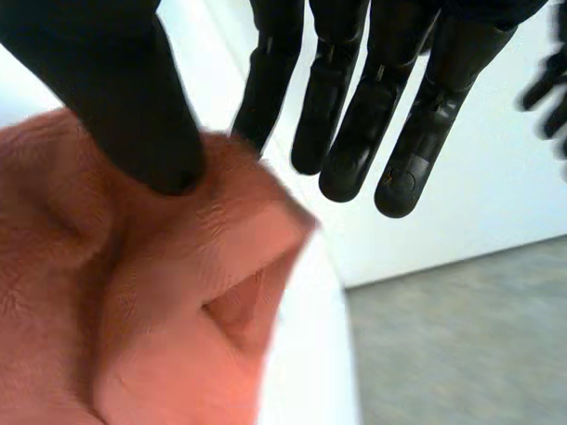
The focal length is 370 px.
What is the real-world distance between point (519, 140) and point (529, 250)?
0.246 m

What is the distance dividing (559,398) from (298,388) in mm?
393

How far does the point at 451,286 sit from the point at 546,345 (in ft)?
0.598

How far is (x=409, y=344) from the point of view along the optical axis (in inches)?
26.31

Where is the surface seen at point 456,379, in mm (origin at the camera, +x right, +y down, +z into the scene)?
(282, 274, 593)

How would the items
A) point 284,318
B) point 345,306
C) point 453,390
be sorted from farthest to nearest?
point 345,306
point 453,390
point 284,318

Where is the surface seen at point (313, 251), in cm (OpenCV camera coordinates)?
(5.9, 7.5, 71.6)

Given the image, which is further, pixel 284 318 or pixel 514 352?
pixel 514 352

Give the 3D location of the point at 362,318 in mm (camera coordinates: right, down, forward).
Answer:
(161, 218, 751)

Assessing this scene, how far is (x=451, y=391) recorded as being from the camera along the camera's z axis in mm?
584

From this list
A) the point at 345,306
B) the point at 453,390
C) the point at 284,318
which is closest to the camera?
the point at 284,318

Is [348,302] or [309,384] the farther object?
[348,302]

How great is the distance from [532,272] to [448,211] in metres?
0.191

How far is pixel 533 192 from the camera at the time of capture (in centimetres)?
66.9

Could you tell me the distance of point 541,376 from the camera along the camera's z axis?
550 mm

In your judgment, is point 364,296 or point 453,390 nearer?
point 453,390

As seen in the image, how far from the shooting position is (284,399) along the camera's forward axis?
0.382 meters

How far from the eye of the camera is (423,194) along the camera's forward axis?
0.671 metres

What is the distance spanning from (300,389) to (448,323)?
0.367m

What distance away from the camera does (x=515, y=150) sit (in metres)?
0.611

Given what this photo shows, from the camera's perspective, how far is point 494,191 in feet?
2.190

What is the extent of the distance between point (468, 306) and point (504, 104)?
1.191 ft

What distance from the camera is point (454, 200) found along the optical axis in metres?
0.680
